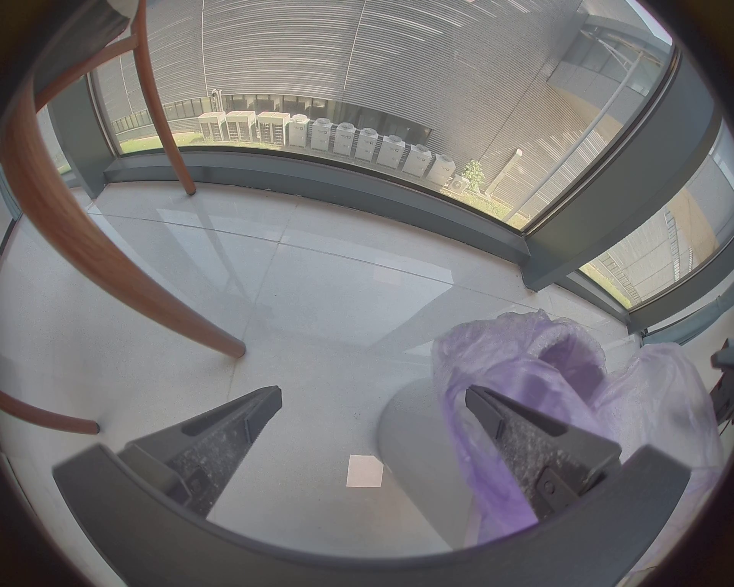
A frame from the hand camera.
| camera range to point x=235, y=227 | 347mm |
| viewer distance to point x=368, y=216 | 438mm |
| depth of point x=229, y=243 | 331mm |
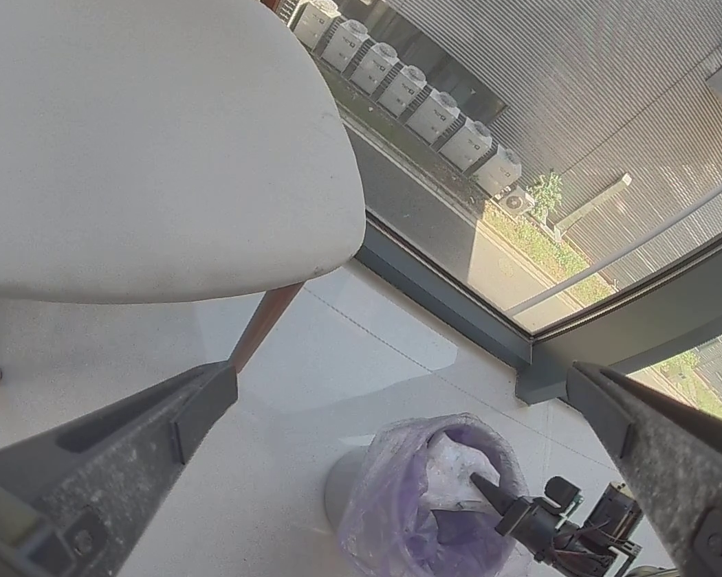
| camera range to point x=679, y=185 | 505mm |
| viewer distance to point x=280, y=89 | 269mm |
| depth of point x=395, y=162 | 705mm |
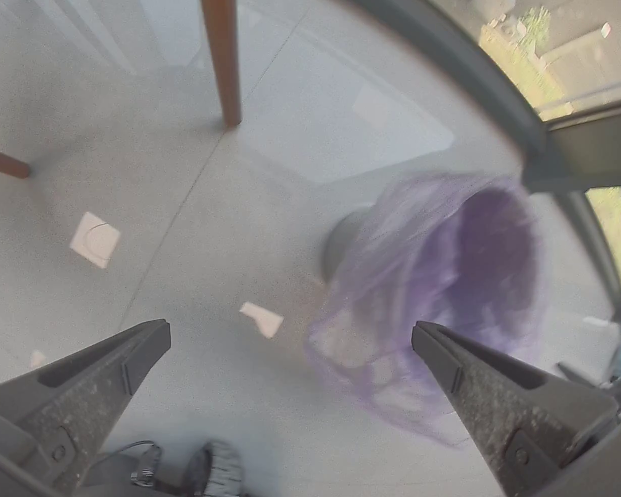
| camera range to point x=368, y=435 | 534mm |
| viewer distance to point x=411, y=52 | 428mm |
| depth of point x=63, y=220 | 306mm |
